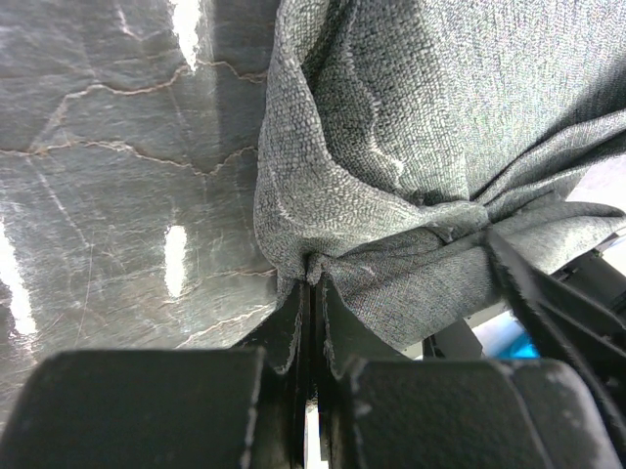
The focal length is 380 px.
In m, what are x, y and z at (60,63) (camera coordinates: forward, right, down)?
(0.070, -0.048, -0.032)

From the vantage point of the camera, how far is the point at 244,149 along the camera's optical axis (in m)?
0.106

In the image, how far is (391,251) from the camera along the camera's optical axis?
6.59 inches

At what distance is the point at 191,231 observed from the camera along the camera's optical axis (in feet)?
0.381

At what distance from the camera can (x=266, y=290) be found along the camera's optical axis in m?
0.162

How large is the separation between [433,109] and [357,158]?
0.028 metres

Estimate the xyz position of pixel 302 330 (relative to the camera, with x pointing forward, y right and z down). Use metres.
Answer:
(0.092, -0.004, 0.023)

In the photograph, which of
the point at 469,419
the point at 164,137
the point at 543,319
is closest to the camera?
the point at 469,419

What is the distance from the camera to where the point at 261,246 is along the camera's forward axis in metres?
0.127

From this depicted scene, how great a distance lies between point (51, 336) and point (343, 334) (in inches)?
3.64

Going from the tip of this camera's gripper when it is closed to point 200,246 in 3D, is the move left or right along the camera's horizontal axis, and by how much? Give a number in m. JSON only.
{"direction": "left", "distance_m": 0.036}

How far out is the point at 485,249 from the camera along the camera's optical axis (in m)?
0.185

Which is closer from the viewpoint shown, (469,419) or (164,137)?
(469,419)

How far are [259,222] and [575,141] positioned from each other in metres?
0.174

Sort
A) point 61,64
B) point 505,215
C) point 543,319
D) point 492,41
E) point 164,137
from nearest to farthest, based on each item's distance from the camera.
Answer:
1. point 61,64
2. point 164,137
3. point 492,41
4. point 543,319
5. point 505,215

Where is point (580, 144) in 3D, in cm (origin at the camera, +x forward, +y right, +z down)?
(19.9, 13.8, -4.8)

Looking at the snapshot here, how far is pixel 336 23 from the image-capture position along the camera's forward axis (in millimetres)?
94

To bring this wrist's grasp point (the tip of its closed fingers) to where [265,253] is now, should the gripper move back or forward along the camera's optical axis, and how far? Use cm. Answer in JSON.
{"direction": "back", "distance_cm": 2.0}

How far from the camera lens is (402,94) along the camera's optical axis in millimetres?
111

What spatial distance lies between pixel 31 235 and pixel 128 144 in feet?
0.108

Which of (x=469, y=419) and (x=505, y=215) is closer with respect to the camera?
(x=469, y=419)

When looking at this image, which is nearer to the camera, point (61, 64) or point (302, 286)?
point (61, 64)

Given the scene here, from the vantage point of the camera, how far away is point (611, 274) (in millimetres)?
443

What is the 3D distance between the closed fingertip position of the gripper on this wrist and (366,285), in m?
0.023

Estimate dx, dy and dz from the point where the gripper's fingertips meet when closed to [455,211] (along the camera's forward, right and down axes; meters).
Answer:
(0.016, 0.061, -0.029)

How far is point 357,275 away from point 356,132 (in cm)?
6.2

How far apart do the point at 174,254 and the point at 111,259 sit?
1.8 centimetres
